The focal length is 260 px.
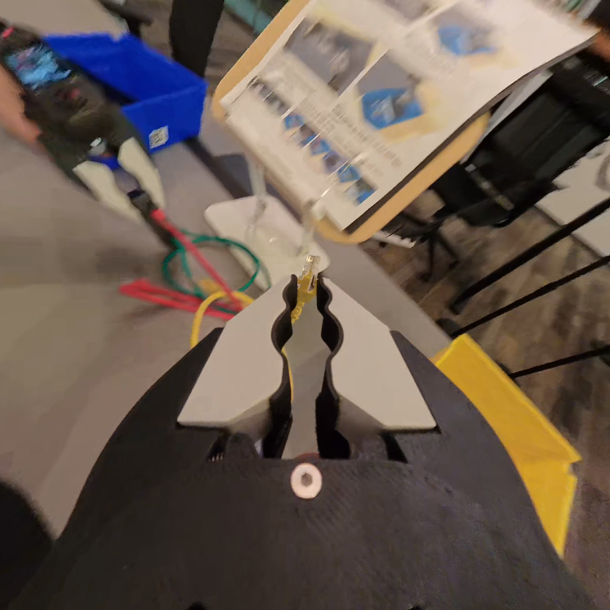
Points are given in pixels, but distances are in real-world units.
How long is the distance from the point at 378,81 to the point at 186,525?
1.446 feet

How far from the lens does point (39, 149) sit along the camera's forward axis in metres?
0.441

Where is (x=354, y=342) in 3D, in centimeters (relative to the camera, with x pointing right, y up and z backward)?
(1.7, -1.3, -8.9)

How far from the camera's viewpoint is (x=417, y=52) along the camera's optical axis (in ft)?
1.038

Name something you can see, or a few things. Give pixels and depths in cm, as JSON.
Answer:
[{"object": "yellow ethernet plug", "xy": [308, 274], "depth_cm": 14.6}, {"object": "board", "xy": [379, 115], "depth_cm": 32.1}, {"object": "blue bin", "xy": [138, 82], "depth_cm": 59.6}, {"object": "yellow bin", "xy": [511, 429], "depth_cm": 39.1}]

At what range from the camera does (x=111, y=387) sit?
30.3cm

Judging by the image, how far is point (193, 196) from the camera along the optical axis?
505 mm

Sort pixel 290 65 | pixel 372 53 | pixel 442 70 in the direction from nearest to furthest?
pixel 442 70
pixel 372 53
pixel 290 65

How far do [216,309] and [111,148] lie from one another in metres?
0.234

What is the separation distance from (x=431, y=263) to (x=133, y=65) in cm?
175.6

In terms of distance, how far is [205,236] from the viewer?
1.477ft

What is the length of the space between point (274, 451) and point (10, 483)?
0.824 feet

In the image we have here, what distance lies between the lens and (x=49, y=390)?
283 millimetres

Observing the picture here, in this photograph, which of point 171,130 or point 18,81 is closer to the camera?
point 18,81

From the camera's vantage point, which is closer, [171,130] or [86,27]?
[171,130]

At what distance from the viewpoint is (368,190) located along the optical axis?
319 millimetres

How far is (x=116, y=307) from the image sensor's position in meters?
0.350

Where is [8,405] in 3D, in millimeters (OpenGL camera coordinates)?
(-308, -105, -266)
